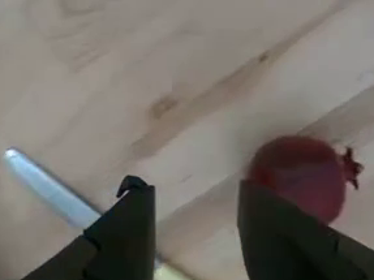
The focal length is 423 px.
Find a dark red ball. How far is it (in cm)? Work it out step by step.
Pixel: (301, 176)
Endpoints: (263, 145), (346, 191)
Size in pixels = √((346 − 263)² + (191 − 145)²) = 95 px
Real size ≈ 4.5 cm
Distance from the camera = focal length × real size / size in pixels = 423 × 4.5 / 95 = 20.0 cm
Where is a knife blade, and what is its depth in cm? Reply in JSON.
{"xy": [48, 185], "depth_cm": 24.4}
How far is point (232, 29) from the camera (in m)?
0.21
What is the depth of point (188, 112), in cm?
22.8
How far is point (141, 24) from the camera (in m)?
0.21
